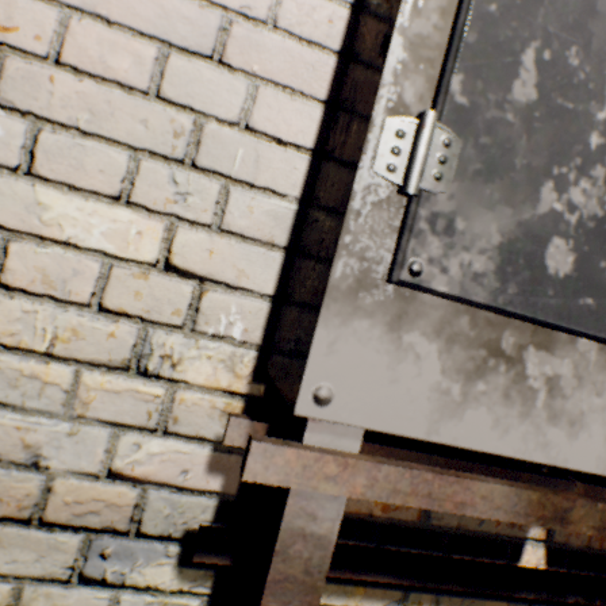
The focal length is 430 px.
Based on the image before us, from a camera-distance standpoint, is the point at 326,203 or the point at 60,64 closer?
the point at 326,203

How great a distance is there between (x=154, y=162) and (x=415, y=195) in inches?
18.2

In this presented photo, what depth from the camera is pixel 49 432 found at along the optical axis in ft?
2.40

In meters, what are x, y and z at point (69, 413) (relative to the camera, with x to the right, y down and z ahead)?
(-0.39, 0.18, 0.74)

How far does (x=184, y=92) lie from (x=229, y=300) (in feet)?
1.20

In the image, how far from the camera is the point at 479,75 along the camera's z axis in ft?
1.66

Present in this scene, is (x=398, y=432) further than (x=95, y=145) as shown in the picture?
No

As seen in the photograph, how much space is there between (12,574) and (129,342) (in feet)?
1.39

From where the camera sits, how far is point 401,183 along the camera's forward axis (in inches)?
19.6

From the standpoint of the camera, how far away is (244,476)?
496 millimetres

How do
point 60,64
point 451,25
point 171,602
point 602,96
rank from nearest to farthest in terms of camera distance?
point 451,25 → point 602,96 → point 60,64 → point 171,602

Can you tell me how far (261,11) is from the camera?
2.42 feet

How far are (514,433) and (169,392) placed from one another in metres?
0.55

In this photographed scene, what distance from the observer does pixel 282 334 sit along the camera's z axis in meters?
0.67

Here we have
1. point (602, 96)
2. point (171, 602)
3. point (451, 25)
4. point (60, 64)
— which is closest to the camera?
point (451, 25)

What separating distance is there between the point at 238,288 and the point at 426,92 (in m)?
0.44

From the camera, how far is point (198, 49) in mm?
721

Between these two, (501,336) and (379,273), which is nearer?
(379,273)

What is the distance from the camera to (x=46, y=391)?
725mm

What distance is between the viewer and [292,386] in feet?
1.75

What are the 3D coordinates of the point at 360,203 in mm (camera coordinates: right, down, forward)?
(67, -117, 499)

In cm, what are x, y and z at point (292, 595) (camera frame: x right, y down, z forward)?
(-1, 35, 54)

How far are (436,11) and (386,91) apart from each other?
4.7 inches
